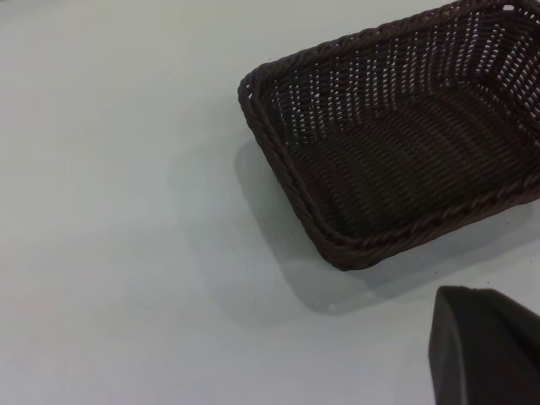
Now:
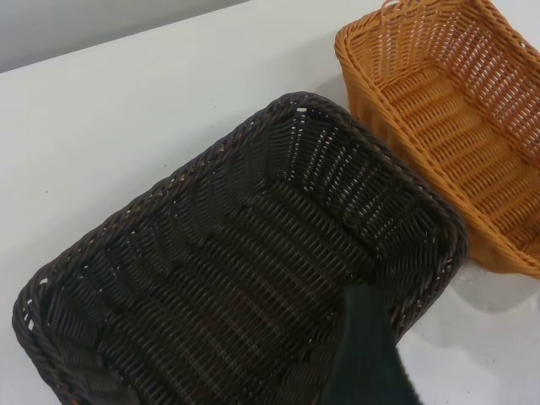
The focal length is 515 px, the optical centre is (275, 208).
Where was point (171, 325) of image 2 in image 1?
[343, 163]
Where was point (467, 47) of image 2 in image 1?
out of view
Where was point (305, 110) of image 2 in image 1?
[512, 8]
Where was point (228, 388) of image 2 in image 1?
[379, 219]
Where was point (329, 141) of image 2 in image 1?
[529, 42]
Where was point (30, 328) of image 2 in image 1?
[249, 97]
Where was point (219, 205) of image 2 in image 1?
[409, 81]
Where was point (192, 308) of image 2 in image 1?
[364, 156]
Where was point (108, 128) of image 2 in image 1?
[327, 25]
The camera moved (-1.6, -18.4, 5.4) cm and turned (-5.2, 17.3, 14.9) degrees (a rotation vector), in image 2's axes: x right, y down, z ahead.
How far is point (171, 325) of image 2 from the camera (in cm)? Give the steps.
Match in image 1: (343, 163)
Lens distortion: small
Without the rotation = (343, 163) rotated by (5.2, -17.3, -14.9) degrees = (167, 119)
Parallax in y = 119 - 325 = -206 px
Pixels from centre = 119 - 208 = -89 px
Depth = (focal length * move down - pixels from centre * move ahead) / parallax = (515 * (-18.4) - (-89) * 5.4) / (-206) = (-9476 - (-480.6)) / (-206) = -8995.4 / (-206) = 43.7 cm
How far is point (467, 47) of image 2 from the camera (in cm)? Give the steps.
Match in image 1: out of view, so can't triangulate
Depth ≈ 61.2 cm
